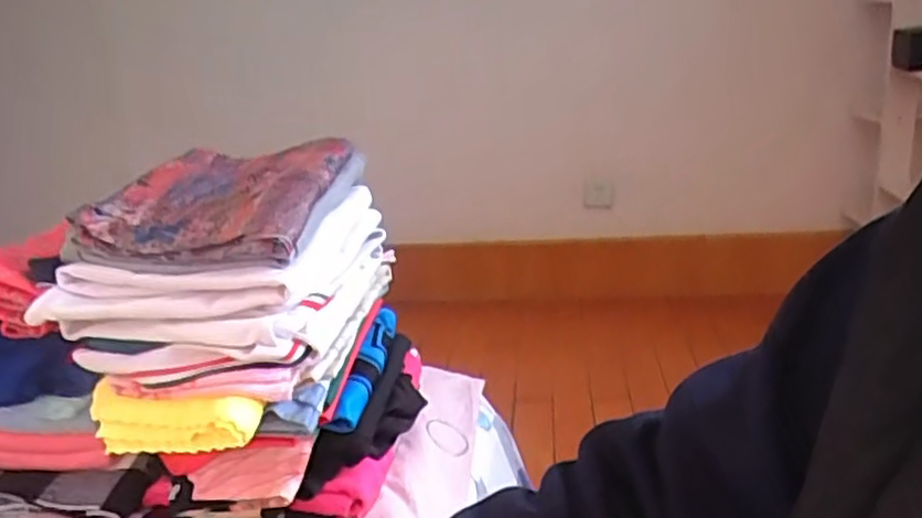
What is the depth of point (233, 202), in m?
0.673
